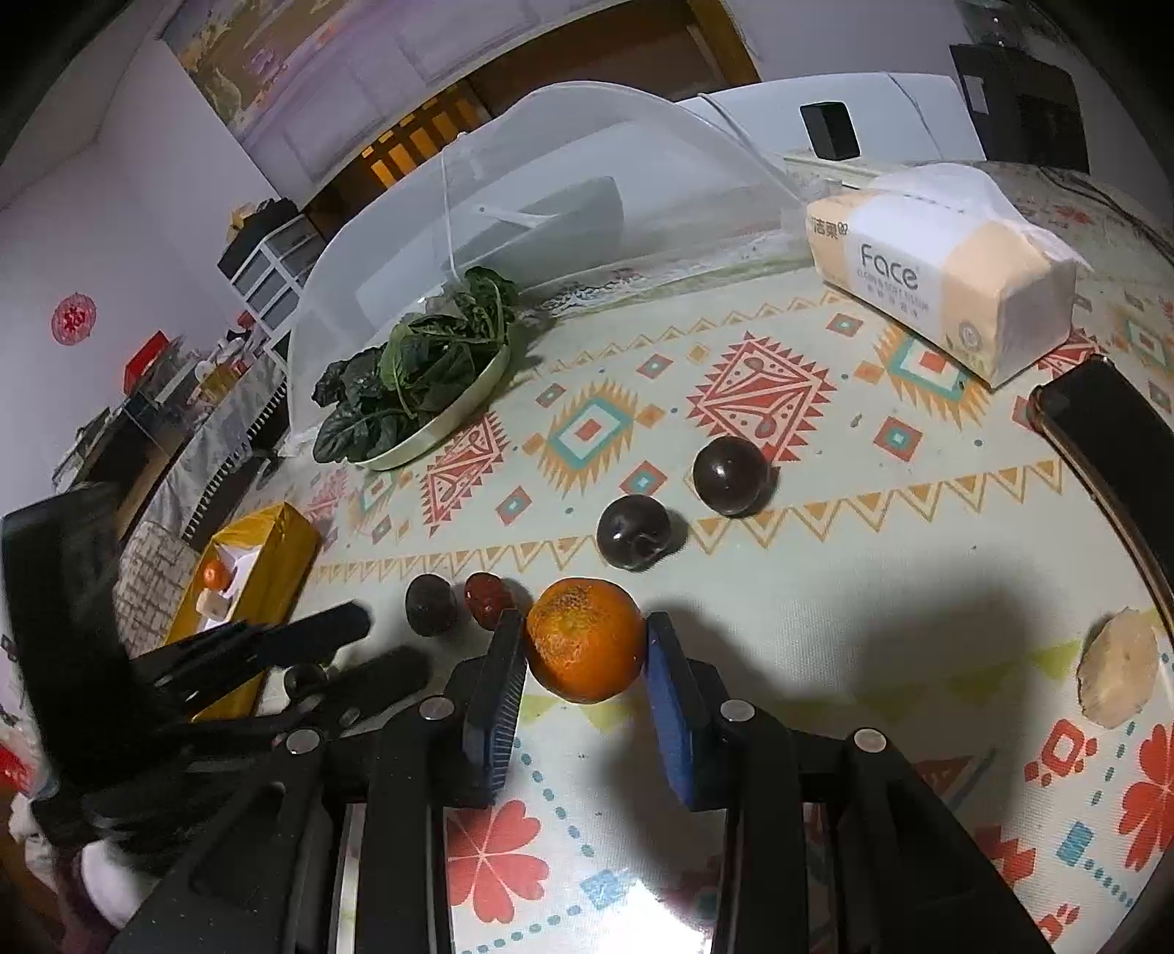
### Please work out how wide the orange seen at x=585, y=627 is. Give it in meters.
0.030 m.

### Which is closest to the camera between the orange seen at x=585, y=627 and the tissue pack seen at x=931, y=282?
The orange.

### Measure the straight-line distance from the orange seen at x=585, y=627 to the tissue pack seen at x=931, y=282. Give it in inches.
7.7 in.

